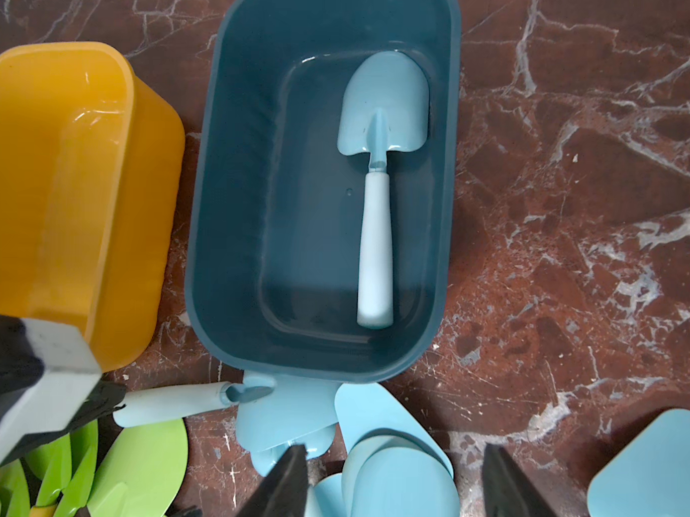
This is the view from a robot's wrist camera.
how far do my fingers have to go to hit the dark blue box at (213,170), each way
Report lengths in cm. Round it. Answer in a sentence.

Using the gripper's own axes, the move from the fingertips to the dark blue box at (213,170) is 12 cm left, 4 cm up and 17 cm forward.

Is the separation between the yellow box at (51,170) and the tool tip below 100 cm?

yes

